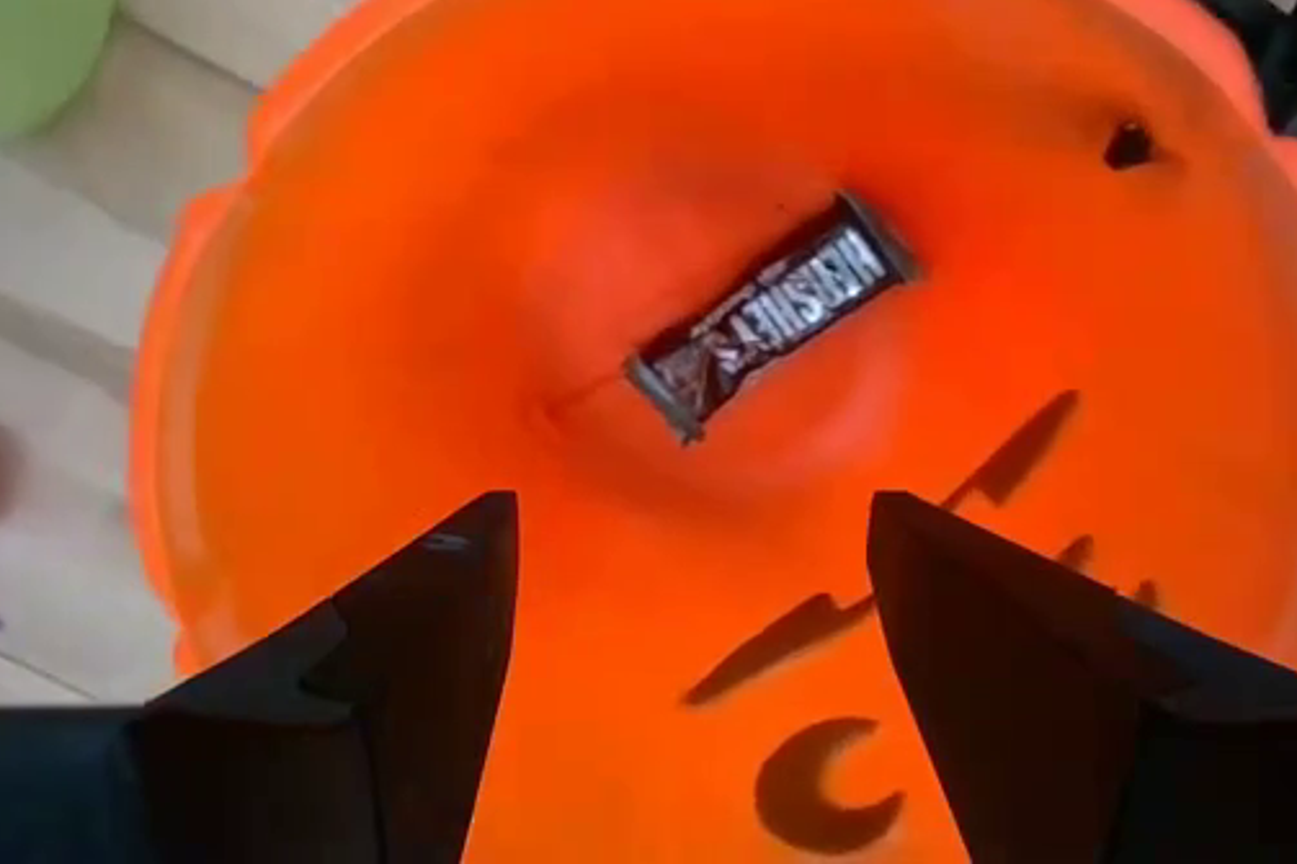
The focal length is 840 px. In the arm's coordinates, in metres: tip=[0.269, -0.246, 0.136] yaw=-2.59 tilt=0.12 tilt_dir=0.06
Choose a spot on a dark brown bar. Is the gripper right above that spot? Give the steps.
Dark brown bar: pixel (777, 315)
Where the gripper would land: (723, 321)
Error right in the image ≈ 0.015 m
Error up in the image ≈ 0.003 m
Image right, in the arm's axes = (cos(yaw), sin(yaw)) = (cos(-2.59), sin(-2.59)) = (-0.852, -0.524)
Image up, in the arm's axes = (-sin(yaw), cos(yaw)) = (0.524, -0.852)
Move = error right × image right + error up × image up = 0.015 × (-0.852, -0.524) + 0.003 × (0.524, -0.852) = (-0.011, -0.010) m
Goal = tip + move = (0.269, -0.246) + (-0.011, -0.010) = (0.258, -0.256) m
Length of the move = √((-0.011)² + (-0.010)²) = 0.015 m
Lined up (within 0.02 m)? 0.015 < 0.02, so yes
